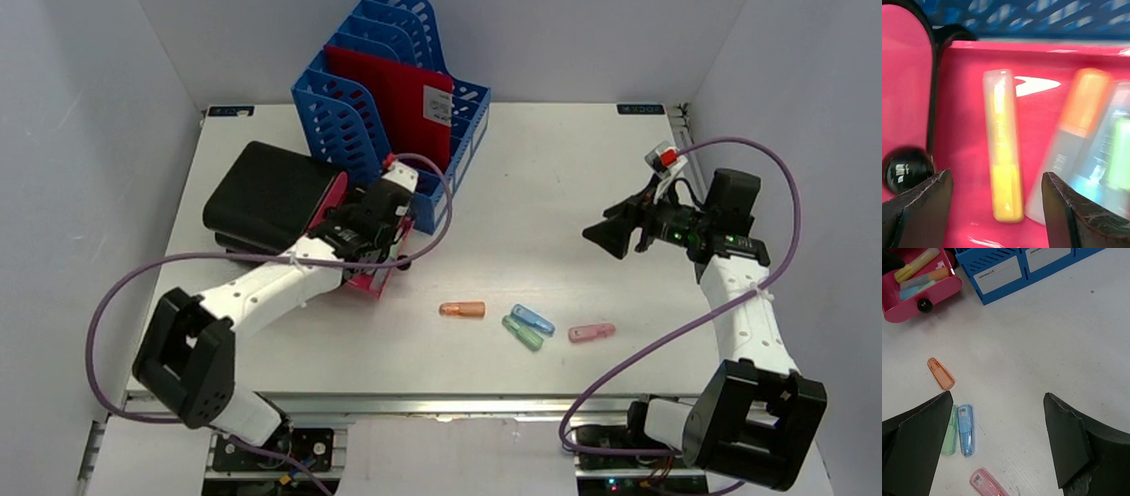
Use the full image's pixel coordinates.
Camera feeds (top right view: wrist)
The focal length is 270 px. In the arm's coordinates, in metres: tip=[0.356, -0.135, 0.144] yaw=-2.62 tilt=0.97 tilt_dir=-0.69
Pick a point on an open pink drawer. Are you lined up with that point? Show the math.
Open pink drawer: at (963, 117)
Spot straight below the gripper: (1037, 168)
Error right in the image ~ -0.057 m
Error up in the image ~ 0.041 m
Image right, in the arm's axes = (cos(yaw), sin(yaw)) = (cos(-2.62), sin(-2.62)) = (-0.867, -0.498)
Image up, in the arm's axes = (-sin(yaw), cos(yaw)) = (0.498, -0.867)
Move = error right * image right + error up * image up = -0.057 * (-0.867, -0.498) + 0.041 * (0.498, -0.867) = (0.070, -0.007) m
Target = tip + move = (0.356, -0.135) + (0.070, -0.007) = (0.426, -0.142) m
Length of the move = sqrt(0.070**2 + (-0.007)**2) = 0.070 m
Lined up (within 0.02 m)? 0.070 >= 0.02, so no
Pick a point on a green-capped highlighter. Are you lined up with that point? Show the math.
Green-capped highlighter: at (1126, 155)
Spot straight below the gripper: (1037, 168)
Error right in the image ~ 0.064 m
Error up in the image ~ 0.012 m
Image right, in the arm's axes = (cos(yaw), sin(yaw)) = (cos(-2.62), sin(-2.62)) = (-0.867, -0.498)
Image up, in the arm's axes = (-sin(yaw), cos(yaw)) = (0.498, -0.867)
Move = error right * image right + error up * image up = 0.064 * (-0.867, -0.498) + 0.012 * (0.498, -0.867) = (-0.050, -0.042) m
Target = tip + move = (0.356, -0.135) + (-0.050, -0.042) = (0.306, -0.177) m
Length of the move = sqrt((-0.050)**2 + (-0.042)**2) = 0.065 m
Lined up (within 0.02 m)? 0.065 >= 0.02, so no
